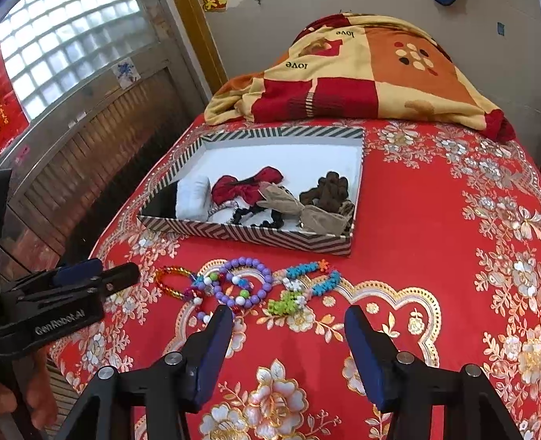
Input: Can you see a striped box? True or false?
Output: True.
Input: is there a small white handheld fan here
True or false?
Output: False.
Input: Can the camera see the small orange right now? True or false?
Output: False.
